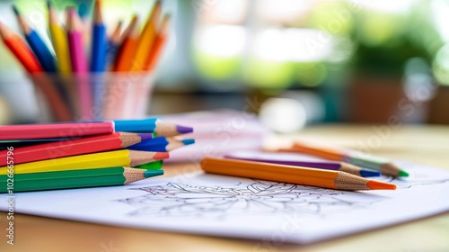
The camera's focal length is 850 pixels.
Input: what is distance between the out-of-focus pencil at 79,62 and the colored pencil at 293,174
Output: 0.254 metres
